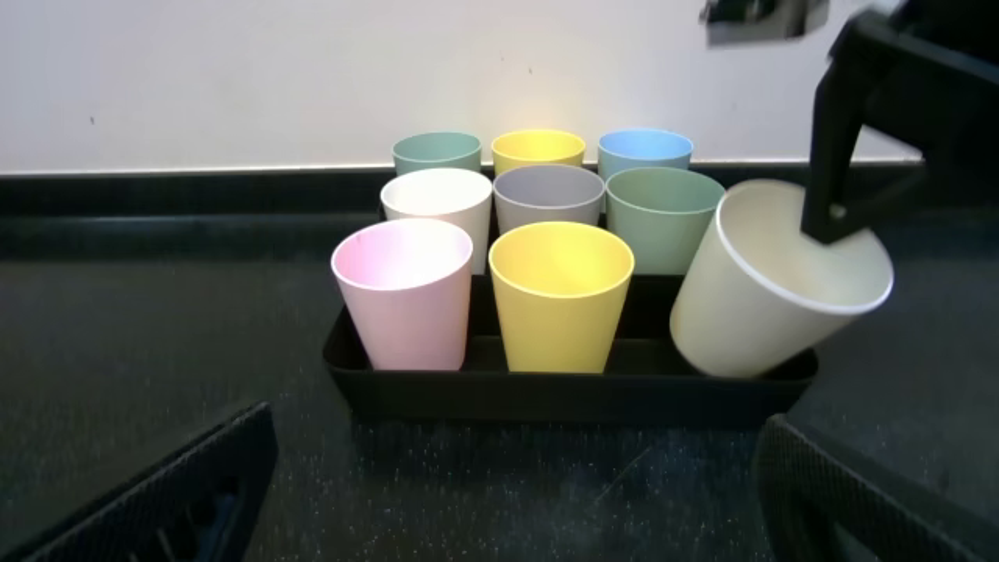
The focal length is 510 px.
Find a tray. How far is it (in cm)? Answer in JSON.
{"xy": [650, 391], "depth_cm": 25.6}
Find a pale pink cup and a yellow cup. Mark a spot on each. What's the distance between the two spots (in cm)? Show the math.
Pale pink cup: pixel (400, 264), depth ~ 29.8 cm
Yellow cup: pixel (559, 263), depth ~ 30.1 cm
Difference across the image ~ 9.4 cm
Depth difference = 30.1 - 29.8 = 0.3 cm
Total distance = sqrt(difference across the image**2 + depth difference**2) = sqrt(9.4**2 + 0.3**2) = 9.4 cm
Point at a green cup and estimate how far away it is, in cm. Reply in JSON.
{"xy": [664, 233], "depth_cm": 31.5}
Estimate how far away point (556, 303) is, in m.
0.236
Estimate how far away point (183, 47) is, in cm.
45.0
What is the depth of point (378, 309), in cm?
24.8
